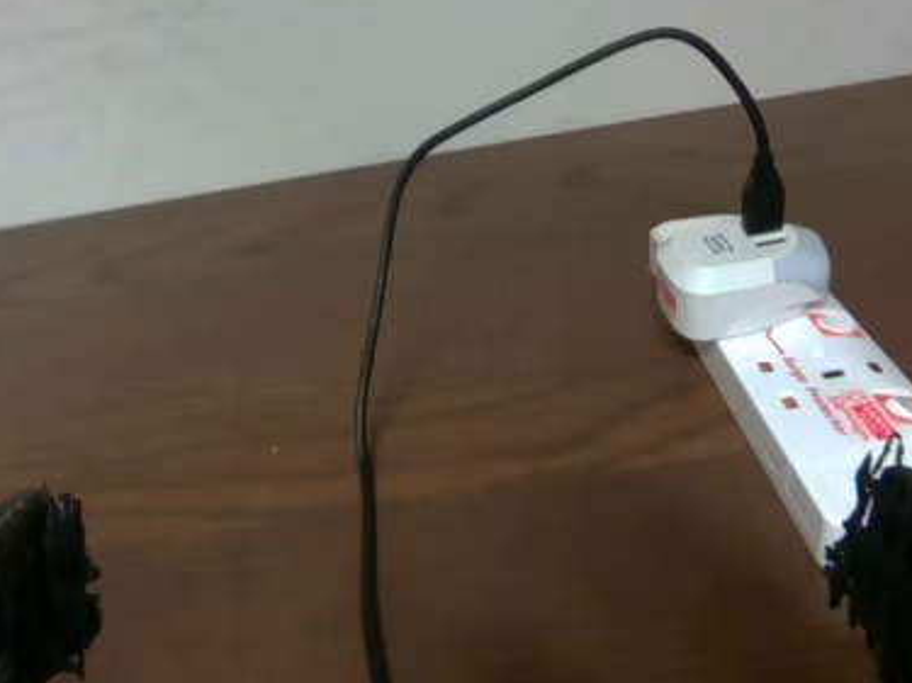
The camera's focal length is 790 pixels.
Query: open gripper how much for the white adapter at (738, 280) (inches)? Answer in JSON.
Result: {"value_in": 3}
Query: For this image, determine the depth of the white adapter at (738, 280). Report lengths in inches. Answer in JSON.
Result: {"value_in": 13}
